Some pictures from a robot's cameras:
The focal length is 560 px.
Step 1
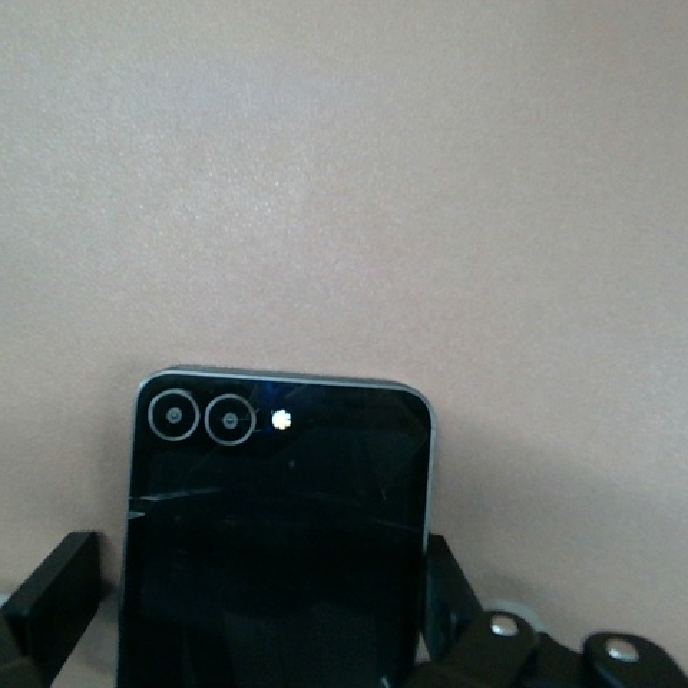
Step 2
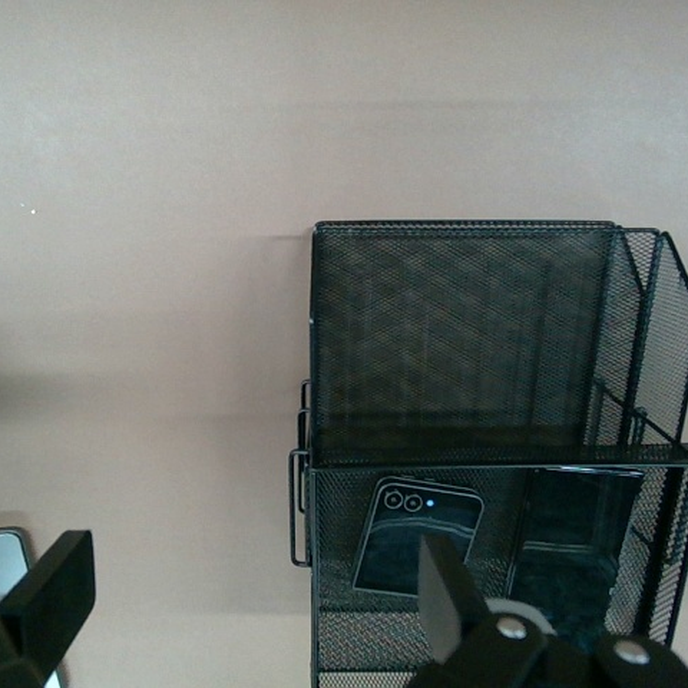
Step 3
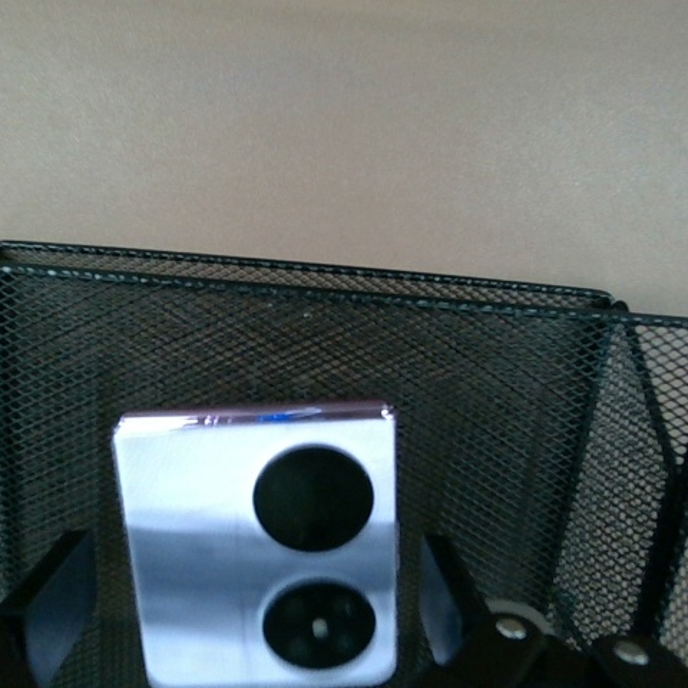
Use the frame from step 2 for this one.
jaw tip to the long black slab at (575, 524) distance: 28.8 cm
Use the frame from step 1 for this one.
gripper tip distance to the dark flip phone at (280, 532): 3.1 cm
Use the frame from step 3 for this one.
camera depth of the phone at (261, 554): 13.6 cm
